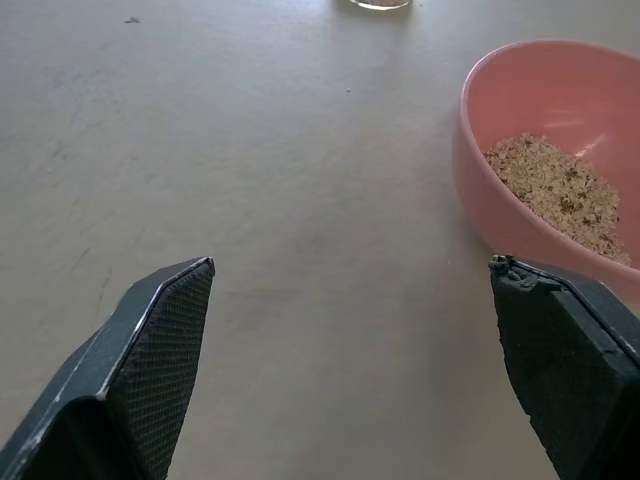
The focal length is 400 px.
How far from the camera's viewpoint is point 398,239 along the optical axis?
182 mm

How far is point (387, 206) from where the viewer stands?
19.2cm

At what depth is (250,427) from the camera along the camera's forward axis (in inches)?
5.24

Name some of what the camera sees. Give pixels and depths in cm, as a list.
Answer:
- bowl (546, 151): 20.5 cm

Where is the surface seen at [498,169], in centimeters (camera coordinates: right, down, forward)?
(9.3, -3.8, 19.8)

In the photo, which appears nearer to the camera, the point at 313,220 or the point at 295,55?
the point at 313,220

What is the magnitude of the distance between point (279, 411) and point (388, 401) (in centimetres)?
3.9

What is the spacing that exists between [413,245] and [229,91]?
13.6 centimetres

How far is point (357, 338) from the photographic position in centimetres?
15.6

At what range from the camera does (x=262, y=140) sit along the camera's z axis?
20.8 cm

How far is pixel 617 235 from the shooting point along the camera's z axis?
18.6cm

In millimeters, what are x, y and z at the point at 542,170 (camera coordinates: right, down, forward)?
(117, -38, 200)

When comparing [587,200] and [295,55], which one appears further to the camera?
[295,55]

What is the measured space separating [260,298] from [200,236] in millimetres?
41

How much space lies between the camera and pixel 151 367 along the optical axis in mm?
65

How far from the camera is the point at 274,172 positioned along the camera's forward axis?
19.8 centimetres

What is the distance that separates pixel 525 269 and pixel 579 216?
0.133m

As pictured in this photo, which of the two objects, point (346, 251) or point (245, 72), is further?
point (245, 72)
